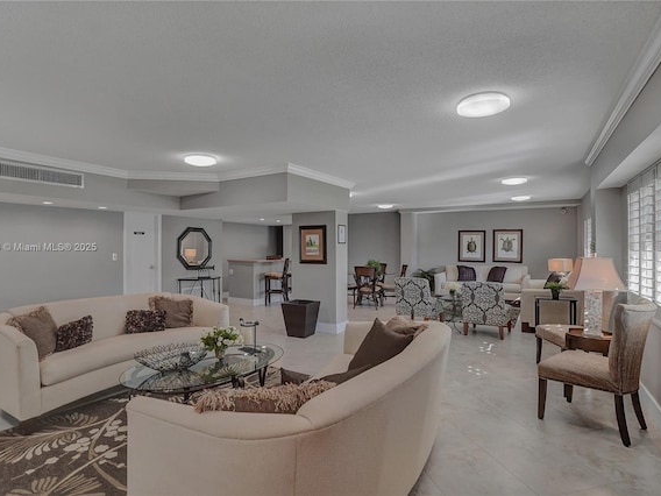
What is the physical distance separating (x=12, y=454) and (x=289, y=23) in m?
3.25

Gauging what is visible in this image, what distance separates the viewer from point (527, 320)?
20.2ft

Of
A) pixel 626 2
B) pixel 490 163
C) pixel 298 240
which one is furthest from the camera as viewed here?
pixel 298 240

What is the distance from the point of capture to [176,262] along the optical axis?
686 centimetres

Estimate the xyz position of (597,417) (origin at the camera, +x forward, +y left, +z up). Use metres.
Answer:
(3.01, -2.18, -1.39)

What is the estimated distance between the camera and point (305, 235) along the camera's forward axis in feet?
20.6

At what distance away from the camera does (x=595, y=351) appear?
10.2ft

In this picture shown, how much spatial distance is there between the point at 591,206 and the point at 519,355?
212 cm

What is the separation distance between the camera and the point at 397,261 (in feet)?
34.5

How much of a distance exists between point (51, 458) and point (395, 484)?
7.54 ft

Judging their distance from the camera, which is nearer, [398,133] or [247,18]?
[247,18]

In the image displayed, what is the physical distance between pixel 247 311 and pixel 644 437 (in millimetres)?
6627

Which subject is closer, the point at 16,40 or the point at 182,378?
the point at 16,40

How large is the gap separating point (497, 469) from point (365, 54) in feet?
8.65

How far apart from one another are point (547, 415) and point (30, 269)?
6.43 m

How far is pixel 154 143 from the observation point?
3.71 metres

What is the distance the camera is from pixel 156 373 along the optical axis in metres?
2.84

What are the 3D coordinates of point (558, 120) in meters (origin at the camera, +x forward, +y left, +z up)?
(3.17, -1.97, 1.11)

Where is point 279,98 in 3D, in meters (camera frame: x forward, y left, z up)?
(2.61, 0.37, 1.09)

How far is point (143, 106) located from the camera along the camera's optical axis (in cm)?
274

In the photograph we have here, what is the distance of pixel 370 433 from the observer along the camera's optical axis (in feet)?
4.55

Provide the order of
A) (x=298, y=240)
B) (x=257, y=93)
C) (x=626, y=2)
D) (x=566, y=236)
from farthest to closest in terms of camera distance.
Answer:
(x=566, y=236) → (x=298, y=240) → (x=257, y=93) → (x=626, y=2)
